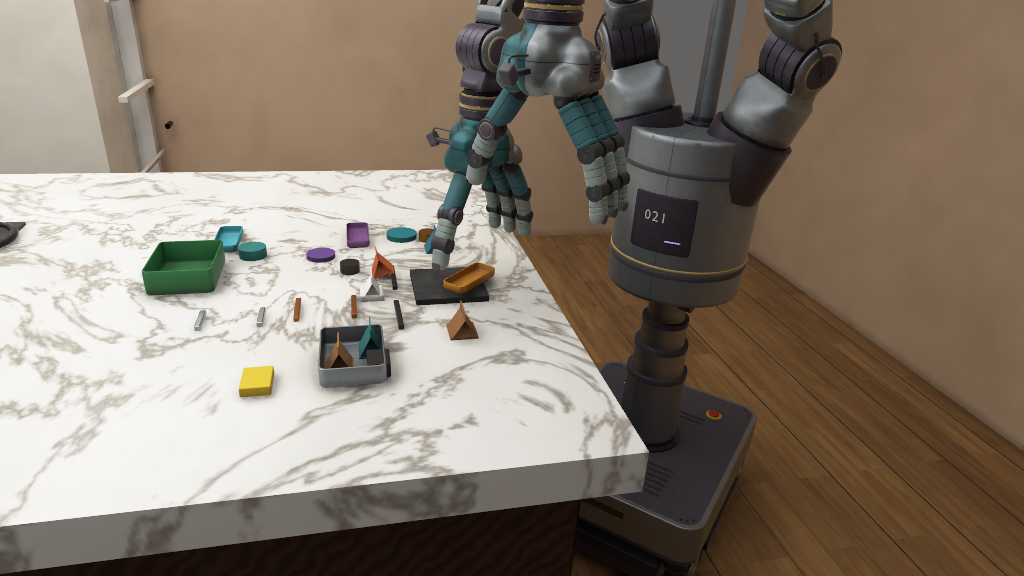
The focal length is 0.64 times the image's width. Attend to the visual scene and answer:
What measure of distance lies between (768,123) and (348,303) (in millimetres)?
952

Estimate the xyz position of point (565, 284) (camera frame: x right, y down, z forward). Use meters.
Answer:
(0.287, -0.019, 3.560)

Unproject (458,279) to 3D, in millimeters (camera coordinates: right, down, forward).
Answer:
(-108, -17, 1335)

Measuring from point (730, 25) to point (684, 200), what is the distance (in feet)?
1.35

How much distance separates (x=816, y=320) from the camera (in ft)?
10.96

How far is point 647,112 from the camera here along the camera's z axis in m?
1.57

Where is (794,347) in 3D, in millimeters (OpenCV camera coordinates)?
(1310, 276, 3080)

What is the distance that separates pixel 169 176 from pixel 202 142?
1.81m

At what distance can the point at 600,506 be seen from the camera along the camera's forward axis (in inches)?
70.05

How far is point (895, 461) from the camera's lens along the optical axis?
2376 millimetres

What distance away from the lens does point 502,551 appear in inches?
42.16

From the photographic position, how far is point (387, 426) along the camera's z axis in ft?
3.04

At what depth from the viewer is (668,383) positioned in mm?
1833

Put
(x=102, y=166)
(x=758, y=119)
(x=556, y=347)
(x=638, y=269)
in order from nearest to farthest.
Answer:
(x=556, y=347), (x=758, y=119), (x=638, y=269), (x=102, y=166)

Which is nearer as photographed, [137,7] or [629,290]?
[629,290]

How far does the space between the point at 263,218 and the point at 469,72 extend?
2.426ft

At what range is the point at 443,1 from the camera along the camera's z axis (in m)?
3.47

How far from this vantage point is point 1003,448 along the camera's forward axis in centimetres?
247.9

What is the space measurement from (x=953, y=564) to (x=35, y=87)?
382.5 cm

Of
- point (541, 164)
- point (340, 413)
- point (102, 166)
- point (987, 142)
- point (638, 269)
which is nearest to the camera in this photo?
point (340, 413)

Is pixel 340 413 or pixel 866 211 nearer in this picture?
pixel 340 413

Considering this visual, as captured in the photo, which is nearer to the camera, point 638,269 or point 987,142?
point 638,269

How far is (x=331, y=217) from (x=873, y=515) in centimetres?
190.3
